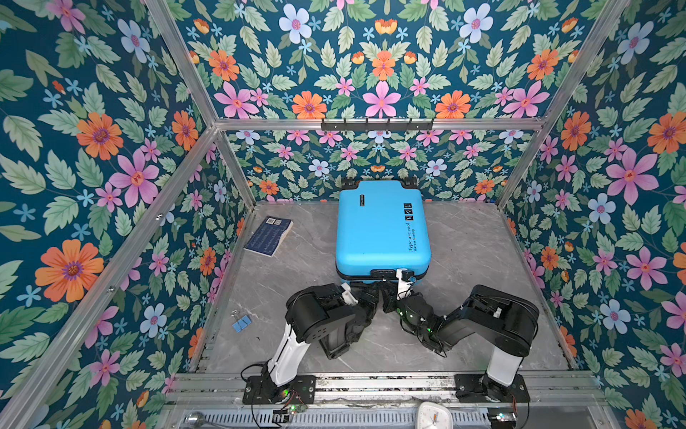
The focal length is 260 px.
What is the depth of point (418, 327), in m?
0.713
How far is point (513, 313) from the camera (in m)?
0.506
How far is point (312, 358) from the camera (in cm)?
80.9
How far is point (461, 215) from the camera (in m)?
1.185
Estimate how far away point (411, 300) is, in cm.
70.3
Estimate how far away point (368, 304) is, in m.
0.811
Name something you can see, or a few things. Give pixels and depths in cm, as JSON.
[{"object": "aluminium base rail", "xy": [353, 389], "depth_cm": 76.2}, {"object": "dark blue paperback book", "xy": [265, 241], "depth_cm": 107.5}, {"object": "white desk clock", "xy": [431, 414], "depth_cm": 68.6}]
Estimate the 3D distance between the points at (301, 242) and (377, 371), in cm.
56.2
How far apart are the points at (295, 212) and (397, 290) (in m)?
0.640
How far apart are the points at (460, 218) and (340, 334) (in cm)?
77.2
